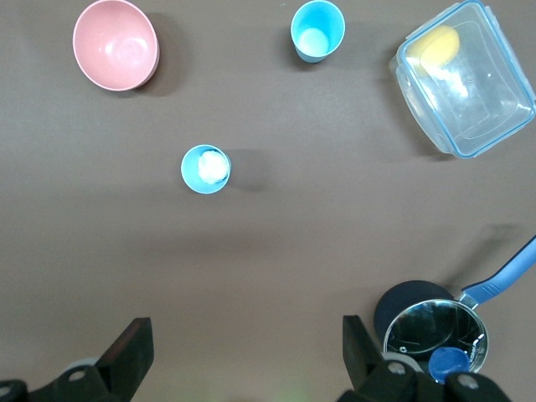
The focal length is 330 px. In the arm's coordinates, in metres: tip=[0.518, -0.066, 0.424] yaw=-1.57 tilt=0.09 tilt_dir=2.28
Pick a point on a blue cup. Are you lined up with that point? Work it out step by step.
Blue cup: pixel (205, 167)
Spot straight below the gripper: (278, 193)
Gap right in the image ≈ -0.130 m
Gap up in the image ≈ 0.049 m
Image right, in the arm's axes = (cos(yaw), sin(yaw)) = (cos(-1.57), sin(-1.57)) = (0.001, -1.000)
Image up, in the arm's axes = (-sin(yaw), cos(yaw)) = (1.000, 0.001)
Move = gap right × image right + gap up × image up = -0.130 × (0.001, -1.000) + 0.049 × (1.000, 0.001) = (0.049, 0.130) m
Target = tip + move = (0.518, -0.066) + (0.049, 0.130) = (0.567, 0.064) m
Length of the move = √(0.049² + 0.130²) = 0.139 m
Lined up (within 0.02 m)? 0.139 ≥ 0.02, so no
